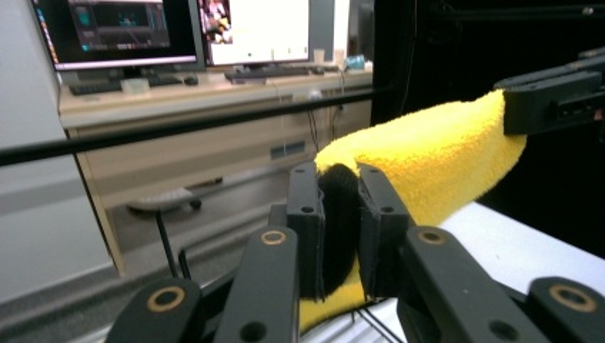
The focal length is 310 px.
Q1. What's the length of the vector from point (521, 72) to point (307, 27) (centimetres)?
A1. Roughly 110 cm.

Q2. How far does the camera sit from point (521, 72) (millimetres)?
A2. It's roughly 1198 mm from the lens.

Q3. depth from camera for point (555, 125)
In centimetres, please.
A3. Estimated at 15 cm.

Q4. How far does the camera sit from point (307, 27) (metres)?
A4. Maybe 1.78 m.

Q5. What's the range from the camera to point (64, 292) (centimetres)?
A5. 123 cm.

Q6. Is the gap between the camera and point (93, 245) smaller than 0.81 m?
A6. No

